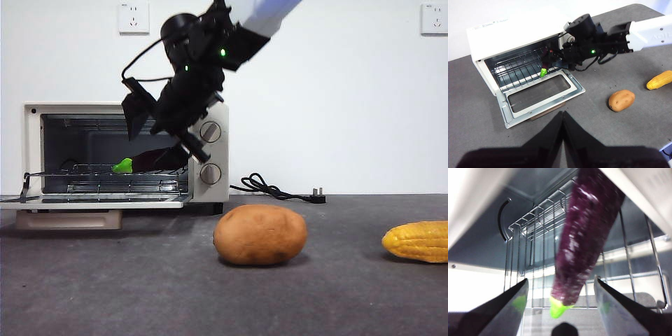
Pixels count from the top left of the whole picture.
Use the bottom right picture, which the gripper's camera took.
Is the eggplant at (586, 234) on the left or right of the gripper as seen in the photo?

right

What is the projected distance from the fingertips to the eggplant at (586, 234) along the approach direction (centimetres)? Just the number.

1.2

